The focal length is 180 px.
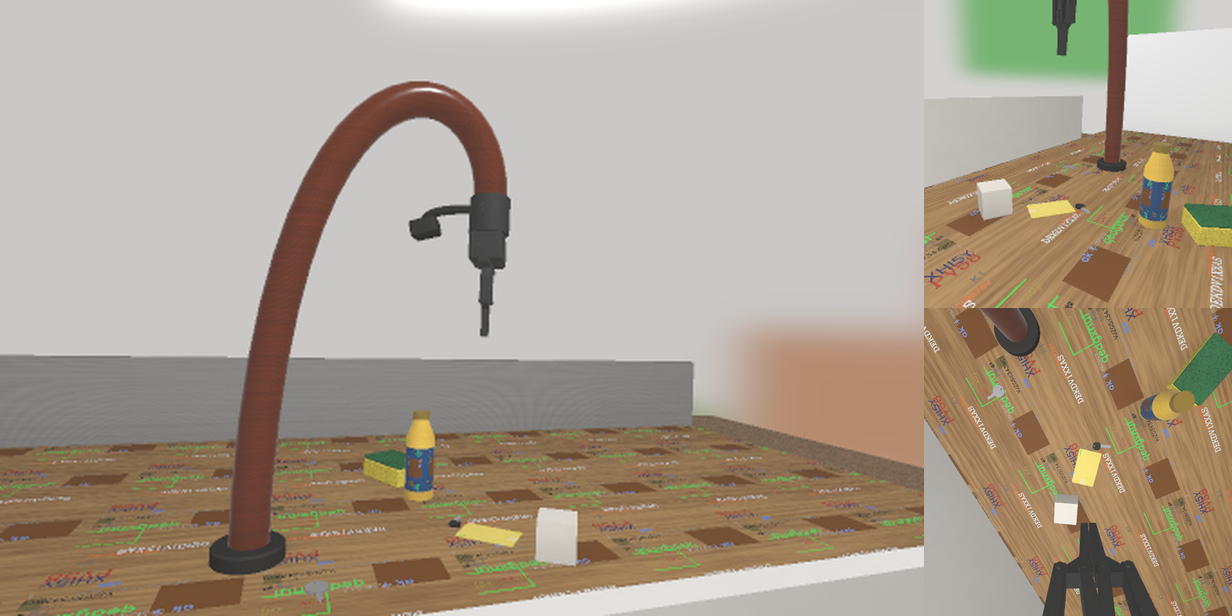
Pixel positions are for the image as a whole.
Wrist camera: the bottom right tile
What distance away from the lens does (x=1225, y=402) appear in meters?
0.395

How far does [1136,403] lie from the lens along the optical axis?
404 mm

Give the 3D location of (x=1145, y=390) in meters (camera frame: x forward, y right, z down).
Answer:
(0.398, 0.146, -0.155)

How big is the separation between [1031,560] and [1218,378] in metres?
0.609

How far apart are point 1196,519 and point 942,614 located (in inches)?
27.91

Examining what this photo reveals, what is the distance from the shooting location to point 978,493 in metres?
0.468

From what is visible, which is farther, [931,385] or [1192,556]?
[1192,556]

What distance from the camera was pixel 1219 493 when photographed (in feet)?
1.436

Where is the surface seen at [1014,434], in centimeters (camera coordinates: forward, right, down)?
(43.1, -14.9, -6.4)

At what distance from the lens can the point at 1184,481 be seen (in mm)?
435

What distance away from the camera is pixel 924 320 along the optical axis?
390 mm

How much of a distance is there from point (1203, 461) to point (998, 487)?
502mm

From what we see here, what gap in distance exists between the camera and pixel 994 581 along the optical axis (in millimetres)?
665

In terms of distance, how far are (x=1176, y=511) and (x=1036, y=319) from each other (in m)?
0.536

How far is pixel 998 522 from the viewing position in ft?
1.584

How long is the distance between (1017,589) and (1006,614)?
4.02 inches

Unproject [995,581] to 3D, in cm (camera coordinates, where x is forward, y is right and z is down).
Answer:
(67.1, -31.1, 44.8)

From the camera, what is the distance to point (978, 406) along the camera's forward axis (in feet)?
1.384

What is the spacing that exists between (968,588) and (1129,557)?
0.514 meters
